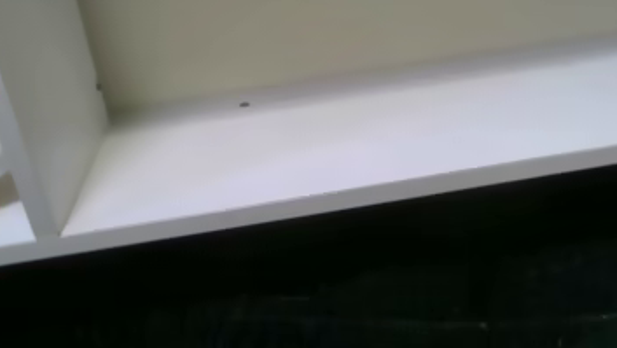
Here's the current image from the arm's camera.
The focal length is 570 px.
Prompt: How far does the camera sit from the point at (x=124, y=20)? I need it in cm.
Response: 41.4 centimetres

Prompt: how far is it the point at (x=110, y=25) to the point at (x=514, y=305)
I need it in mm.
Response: 332 millimetres

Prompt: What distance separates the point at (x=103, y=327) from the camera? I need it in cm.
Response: 34.6 centimetres

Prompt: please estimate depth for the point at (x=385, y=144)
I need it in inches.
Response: 13.9 inches

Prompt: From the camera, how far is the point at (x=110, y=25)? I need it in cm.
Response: 41.4 centimetres

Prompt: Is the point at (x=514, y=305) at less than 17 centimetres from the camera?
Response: no

